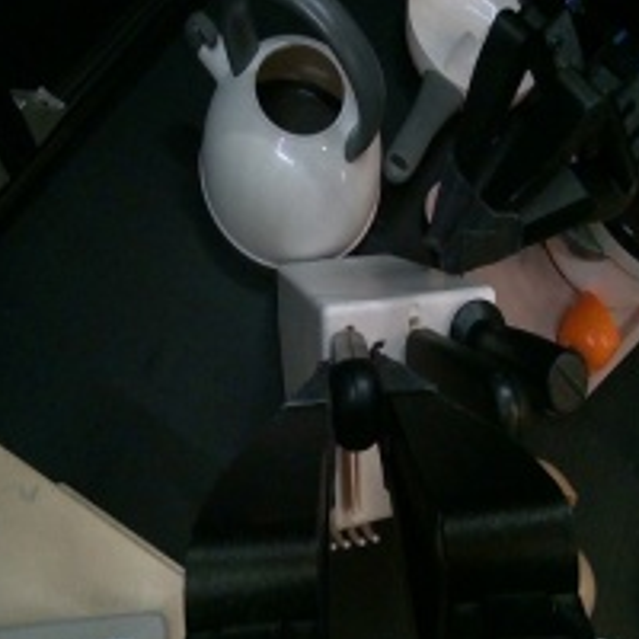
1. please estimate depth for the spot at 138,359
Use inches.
Roughly 11.9 in
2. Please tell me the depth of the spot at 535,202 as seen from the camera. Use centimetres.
Roughly 20.0 cm
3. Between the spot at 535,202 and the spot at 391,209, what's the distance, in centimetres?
Roughly 16.6 cm
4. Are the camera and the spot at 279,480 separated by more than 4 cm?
Yes
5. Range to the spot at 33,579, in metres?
Roughly 0.163 m
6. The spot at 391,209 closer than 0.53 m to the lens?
Yes
